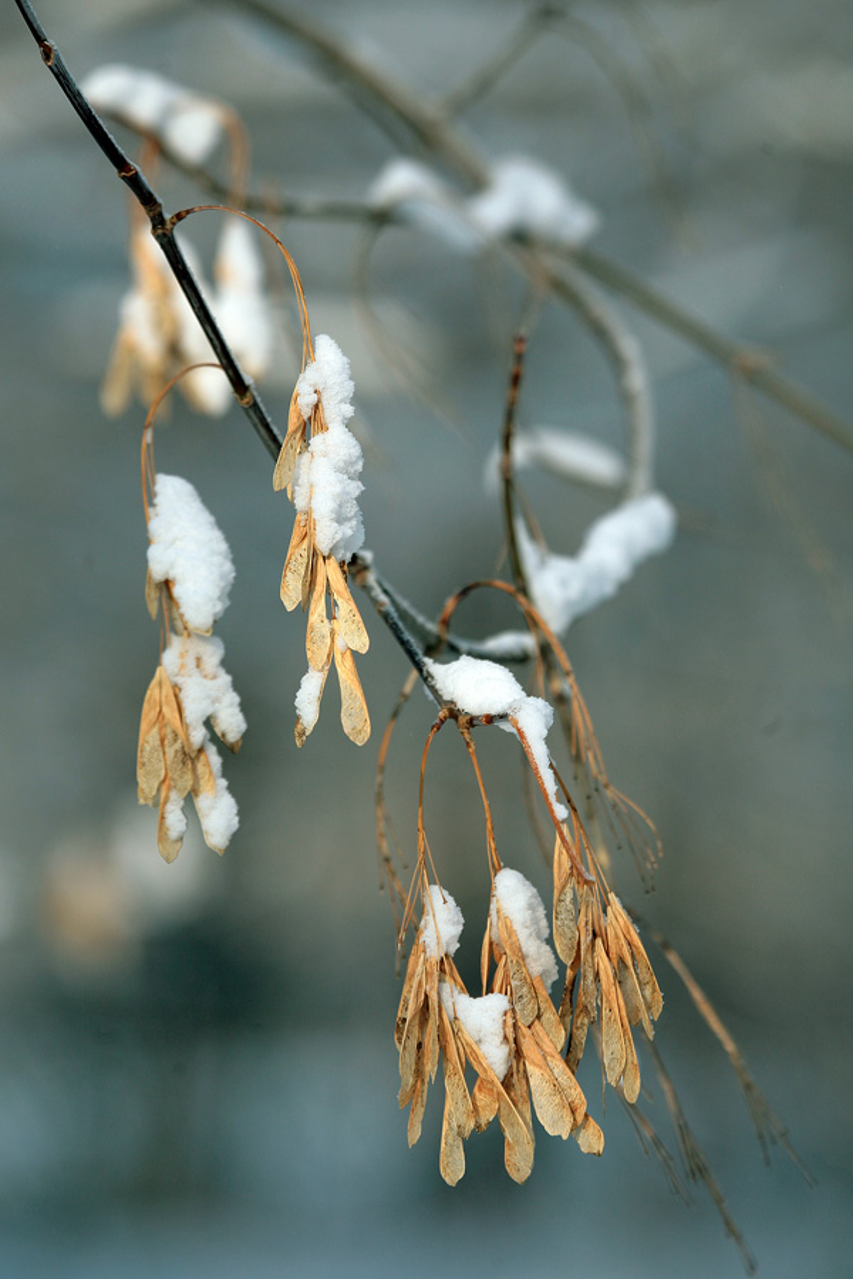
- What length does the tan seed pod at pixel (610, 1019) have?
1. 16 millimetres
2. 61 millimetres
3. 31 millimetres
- 3.
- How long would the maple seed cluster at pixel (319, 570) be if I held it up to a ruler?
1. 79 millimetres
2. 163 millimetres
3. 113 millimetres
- 1.
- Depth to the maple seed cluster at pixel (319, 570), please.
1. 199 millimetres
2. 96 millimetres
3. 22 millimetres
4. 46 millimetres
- 1.
